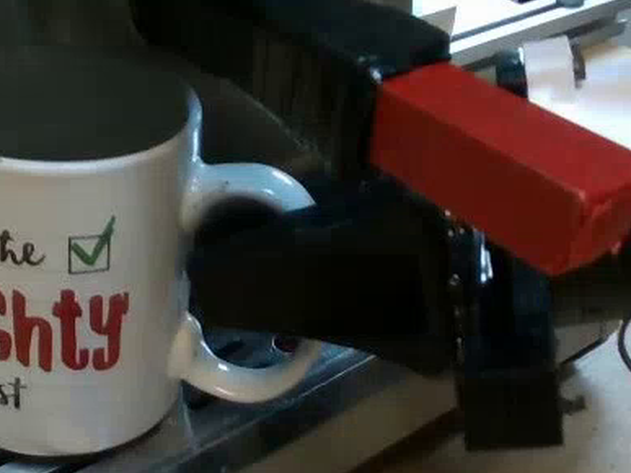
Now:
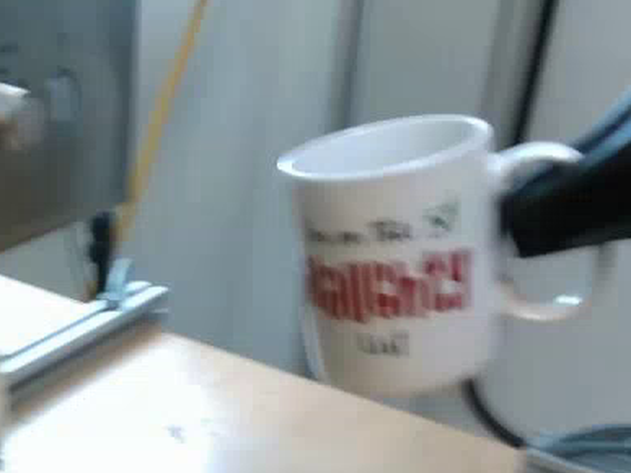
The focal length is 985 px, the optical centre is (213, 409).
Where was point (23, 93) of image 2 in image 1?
out of view
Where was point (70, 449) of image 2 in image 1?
hidden
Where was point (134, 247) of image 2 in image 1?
out of view
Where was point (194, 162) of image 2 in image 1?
out of view
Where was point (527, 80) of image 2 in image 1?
out of view
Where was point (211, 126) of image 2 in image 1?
out of view
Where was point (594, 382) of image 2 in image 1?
out of view
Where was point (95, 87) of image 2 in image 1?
out of view
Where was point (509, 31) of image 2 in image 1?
out of view
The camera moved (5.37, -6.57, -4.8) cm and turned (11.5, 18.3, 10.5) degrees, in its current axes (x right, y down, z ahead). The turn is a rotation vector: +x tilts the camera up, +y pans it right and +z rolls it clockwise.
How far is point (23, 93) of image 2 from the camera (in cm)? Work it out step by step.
In image 1: out of view, so can't triangulate
Depth by eye ≈ 32.1 cm
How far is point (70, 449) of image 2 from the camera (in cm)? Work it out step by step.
In image 1: hidden, so can't triangulate
Depth by eye ≈ 65.8 cm
